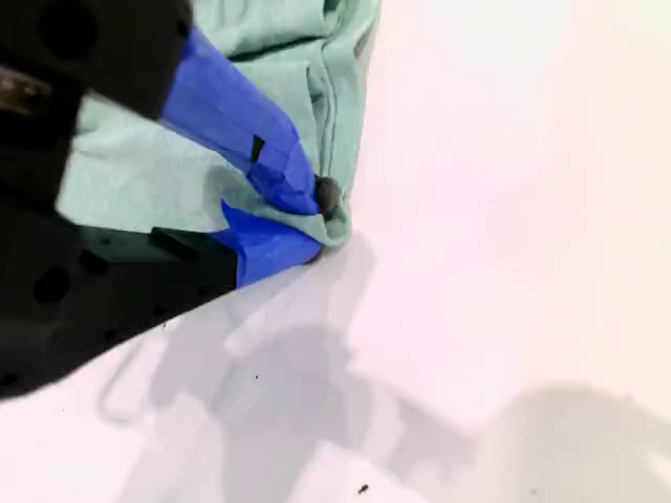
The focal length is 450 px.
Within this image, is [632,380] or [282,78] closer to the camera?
[632,380]

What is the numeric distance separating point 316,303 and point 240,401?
0.05m

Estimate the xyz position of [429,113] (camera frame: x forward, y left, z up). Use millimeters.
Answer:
(142, -22, 45)

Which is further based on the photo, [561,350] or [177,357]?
[177,357]

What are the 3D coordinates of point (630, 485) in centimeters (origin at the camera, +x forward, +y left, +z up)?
(10.3, -6.0, -5.9)

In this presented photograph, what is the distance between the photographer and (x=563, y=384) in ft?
0.37

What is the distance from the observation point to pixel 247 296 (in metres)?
0.16

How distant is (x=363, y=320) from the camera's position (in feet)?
0.46

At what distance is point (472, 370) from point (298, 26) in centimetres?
13.3

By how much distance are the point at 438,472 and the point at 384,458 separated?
1.6 centimetres

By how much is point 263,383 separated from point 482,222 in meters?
0.09

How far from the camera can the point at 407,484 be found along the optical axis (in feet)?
0.41

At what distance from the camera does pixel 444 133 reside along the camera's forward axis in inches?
5.45

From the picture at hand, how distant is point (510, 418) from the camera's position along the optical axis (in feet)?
0.38

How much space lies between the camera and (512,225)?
12.4cm

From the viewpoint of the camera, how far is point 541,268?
119 millimetres

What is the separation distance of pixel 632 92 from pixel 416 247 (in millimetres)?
70

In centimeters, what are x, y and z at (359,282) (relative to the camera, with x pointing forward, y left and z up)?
(14.2, 0.0, -1.4)

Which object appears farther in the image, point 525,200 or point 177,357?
point 177,357

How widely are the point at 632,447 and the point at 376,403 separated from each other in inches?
2.49

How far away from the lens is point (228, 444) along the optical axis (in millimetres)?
156
